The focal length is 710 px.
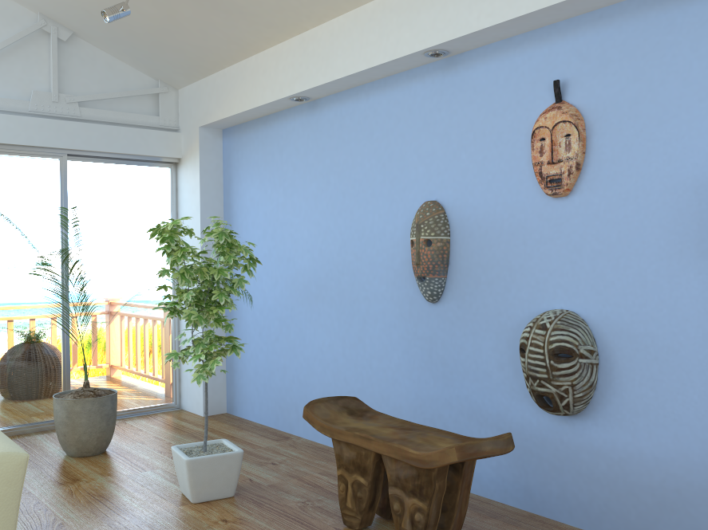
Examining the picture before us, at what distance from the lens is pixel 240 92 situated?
485 cm

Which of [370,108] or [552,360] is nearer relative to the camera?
[552,360]

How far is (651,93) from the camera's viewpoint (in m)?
2.78

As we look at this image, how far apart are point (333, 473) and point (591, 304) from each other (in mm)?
1734

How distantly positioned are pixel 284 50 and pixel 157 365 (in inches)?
105

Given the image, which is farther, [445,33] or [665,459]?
[445,33]

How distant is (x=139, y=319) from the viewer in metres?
5.48

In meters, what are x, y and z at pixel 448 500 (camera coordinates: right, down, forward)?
(0.38, 0.95, 2.88)

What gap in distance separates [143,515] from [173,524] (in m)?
0.20

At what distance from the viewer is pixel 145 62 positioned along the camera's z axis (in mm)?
5273

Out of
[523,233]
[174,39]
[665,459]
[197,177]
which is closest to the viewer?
[665,459]

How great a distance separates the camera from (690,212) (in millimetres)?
2674

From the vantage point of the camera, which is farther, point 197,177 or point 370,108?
point 197,177

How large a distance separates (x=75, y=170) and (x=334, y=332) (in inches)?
92.9

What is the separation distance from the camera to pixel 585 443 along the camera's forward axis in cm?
304

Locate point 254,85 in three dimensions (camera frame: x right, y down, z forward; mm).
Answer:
(-667, -1200, 4706)

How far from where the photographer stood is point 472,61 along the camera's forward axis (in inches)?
137

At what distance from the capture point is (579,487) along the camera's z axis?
307 centimetres

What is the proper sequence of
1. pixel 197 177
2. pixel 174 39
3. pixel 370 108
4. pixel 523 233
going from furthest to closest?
1. pixel 197 177
2. pixel 174 39
3. pixel 370 108
4. pixel 523 233

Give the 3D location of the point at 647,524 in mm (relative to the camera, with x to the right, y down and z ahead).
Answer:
(1161, 1029, 2830)

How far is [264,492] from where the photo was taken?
3.58 metres

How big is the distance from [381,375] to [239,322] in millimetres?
1634

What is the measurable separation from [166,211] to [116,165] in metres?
0.53
